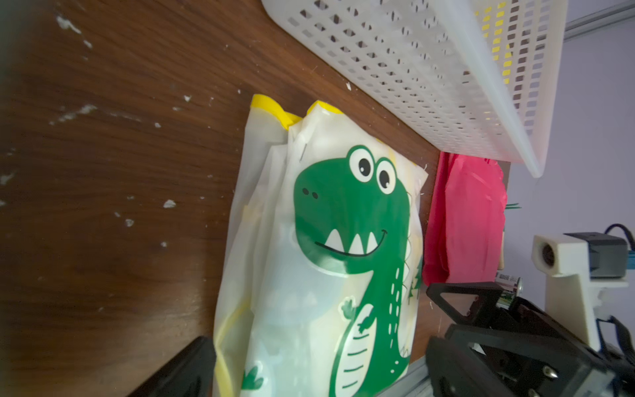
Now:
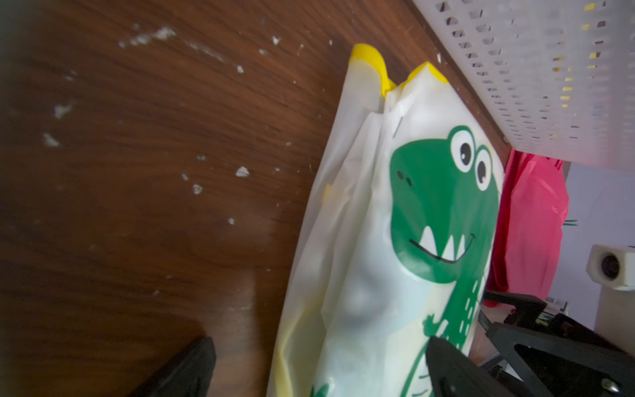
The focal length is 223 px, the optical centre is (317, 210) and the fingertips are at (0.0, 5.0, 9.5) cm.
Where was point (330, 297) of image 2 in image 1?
[254, 296]
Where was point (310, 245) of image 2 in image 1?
[233, 256]
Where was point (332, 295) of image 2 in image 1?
[255, 294]
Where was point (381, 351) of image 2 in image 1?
[304, 335]
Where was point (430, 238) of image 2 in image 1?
[336, 239]
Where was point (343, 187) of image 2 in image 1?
[254, 206]
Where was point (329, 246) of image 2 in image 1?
[248, 255]
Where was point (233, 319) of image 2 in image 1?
[175, 324]
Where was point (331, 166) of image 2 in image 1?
[245, 190]
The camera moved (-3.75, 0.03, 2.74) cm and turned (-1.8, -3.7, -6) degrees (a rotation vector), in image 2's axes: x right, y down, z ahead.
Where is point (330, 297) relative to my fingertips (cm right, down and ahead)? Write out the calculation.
Match in image 1: (254, 296)
Lens distortion: small
Corrected for the turn = (254, 296) rotated by (1.8, 3.7, 6) degrees = (262, 281)
Parallax in x = 262 - 330 = -68 px
Pixels from centre = 262 - 317 = -55 px
Depth = (focal length × move right - pixels from centre × move ahead) / parallax = (223 × (-3.75) - (-55) × 2.74) / (-68) = (-836.25 - (-150.7)) / (-68) = -685.55 / (-68) = 10.1 cm
Right of the camera ≈ 0.6 cm
Down from the camera ≈ 3.7 cm
From the fingertips = (right, down, depth) - fingertips = (0.6, 3.7, 10.1) - (0.0, 5.0, 9.5) = (0.6, -1.3, 0.6) cm
Between the fingers? maybe
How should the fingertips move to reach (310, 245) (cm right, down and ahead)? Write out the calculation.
Match in image 1: (233, 256)
Lens distortion: small
Corrected for the turn = (233, 256) rotated by (1.8, 3.7, 6) degrees = (246, 240)
Parallax in x = 246 - 310 = -64 px
Pixels from centre = 246 - 317 = -71 px
Depth = (focal length × move right - pixels from centre × move ahead) / parallax = (223 × (-3.75) - (-71) × 2.74) / (-64) = (-836.25 - (-194.54)) / (-64) = -641.71 / (-64) = 10.0 cm
Right of the camera = (x - centre x) × depth / focal length = (310 - 317) × 10.0 / 223 = -0.3 cm
Down from the camera = (y - centre y) × depth / focal length = (245 - 210) × 10.0 / 223 = 1.6 cm
From the fingertips = (right, down, depth) - fingertips = (-0.3, 1.6, 10.0) - (0.0, 5.0, 9.5) = (-0.3, -3.4, 0.5) cm
Between the fingers? no
